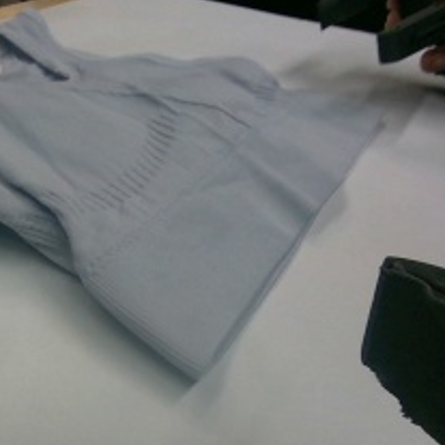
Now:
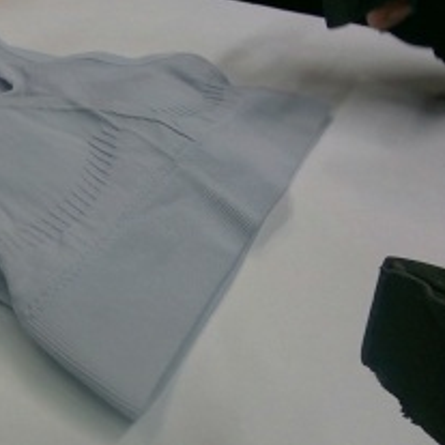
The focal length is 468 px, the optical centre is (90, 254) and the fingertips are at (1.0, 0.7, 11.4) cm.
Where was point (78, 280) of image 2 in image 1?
[139, 244]
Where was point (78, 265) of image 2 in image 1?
[139, 231]
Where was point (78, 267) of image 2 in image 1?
[139, 233]
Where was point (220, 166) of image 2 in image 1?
[276, 154]
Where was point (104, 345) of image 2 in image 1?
[165, 306]
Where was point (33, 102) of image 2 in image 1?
[93, 86]
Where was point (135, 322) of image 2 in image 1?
[195, 289]
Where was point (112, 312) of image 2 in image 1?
[173, 278]
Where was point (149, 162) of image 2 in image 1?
[207, 145]
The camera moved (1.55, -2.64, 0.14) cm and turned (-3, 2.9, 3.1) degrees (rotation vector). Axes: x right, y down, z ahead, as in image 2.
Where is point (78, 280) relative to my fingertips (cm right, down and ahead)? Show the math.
Match in image 1: (139, 244)
Lens distortion: small
Without the rotation = (139, 244) rotated by (3, -2.9, -3.1) degrees = (114, 218)
Parallax in y = 218 - 280 = -62 px
Pixels from centre = 218 - 254 = -36 px
Depth = (focal length × move down - pixels from centre × move ahead) / parallax = (468 × (-2.64) - (-36) × 0.14) / (-62) = (-1235.52 - (-5.04)) / (-62) = -1230.48 / (-62) = 19.8 cm
Right of the camera = (x - centre x) × depth / focal length = (78 - 90) × 19.8 / 468 = -0.5 cm
Down from the camera = (y - centre y) × depth / focal length = (280 - 254) × 19.8 / 468 = 1.1 cm
From the fingertips = (right, down, depth) - fingertips = (-0.5, 1.1, 19.8) - (1.0, 0.7, 11.4) = (-1.5, 0.4, 8.4) cm
If I closed now, would that point be between the fingertips? no
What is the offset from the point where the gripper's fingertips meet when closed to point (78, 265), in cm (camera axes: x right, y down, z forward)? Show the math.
Match in image 1: (139, 231)
Lens distortion: small
Without the rotation = (139, 231) rotated by (3, -2.9, -3.1) degrees = (113, 205)
Parallax in y = 205 - 265 = -60 px
Pixels from centre = 205 - 254 = -49 px
Depth = (focal length × move down - pixels from centre × move ahead) / parallax = (468 × (-2.64) - (-49) × 0.14) / (-60) = (-1235.52 - (-6.86)) / (-60) = -1228.66 / (-60) = 20.5 cm
Right of the camera = (x - centre x) × depth / focal length = (78 - 90) × 20.5 / 468 = -0.5 cm
Down from the camera = (y - centre y) × depth / focal length = (265 - 254) × 20.5 / 468 = 0.5 cm
From the fingertips = (right, down, depth) - fingertips = (-0.5, 0.5, 20.5) - (1.0, 0.7, 11.4) = (-1.5, -0.2, 9.1) cm
If I closed now, would that point be between the fingertips? no
